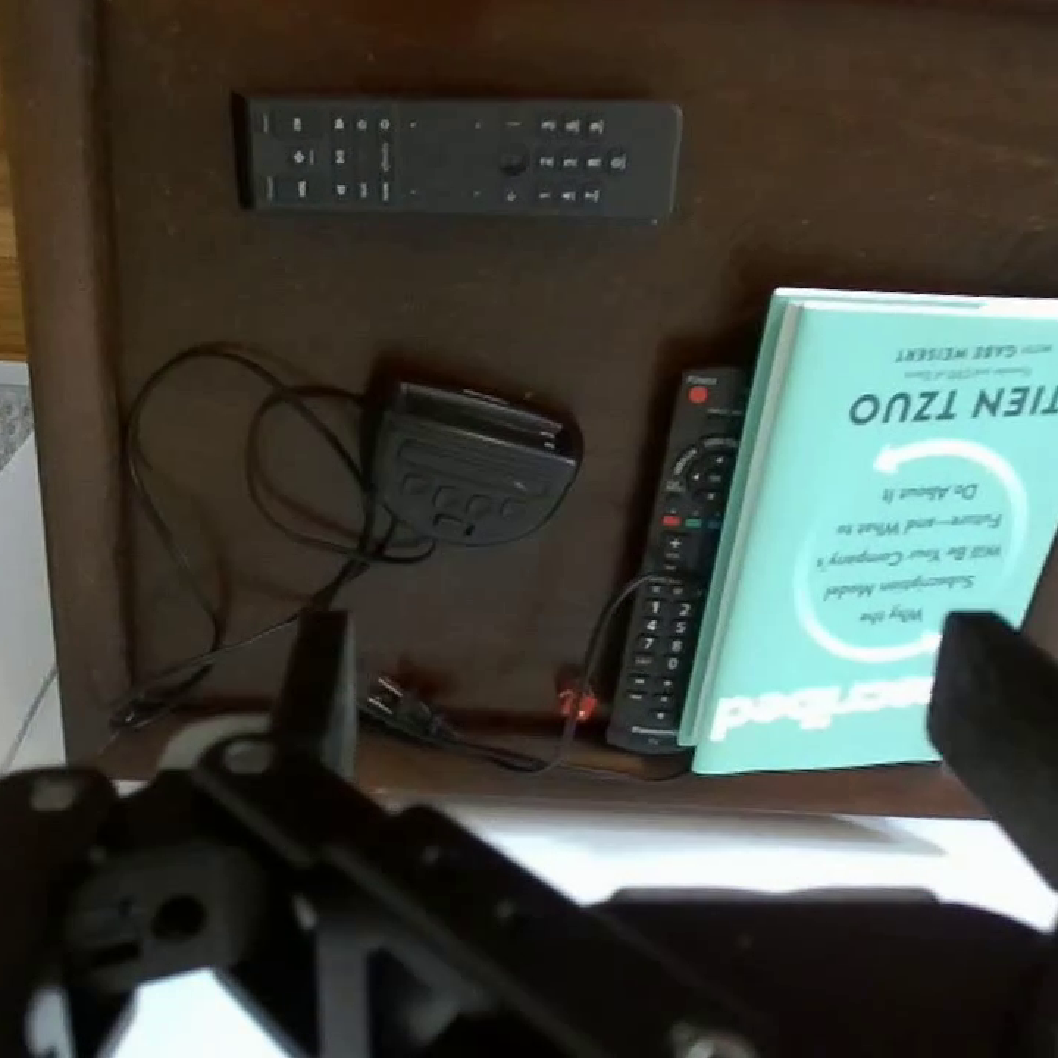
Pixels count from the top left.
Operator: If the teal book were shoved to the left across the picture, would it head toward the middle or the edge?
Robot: the middle
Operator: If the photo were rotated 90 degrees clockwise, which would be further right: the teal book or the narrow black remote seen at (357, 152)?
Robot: the narrow black remote
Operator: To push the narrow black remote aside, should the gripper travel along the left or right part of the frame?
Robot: left
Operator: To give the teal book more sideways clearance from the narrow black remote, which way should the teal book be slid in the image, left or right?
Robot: right
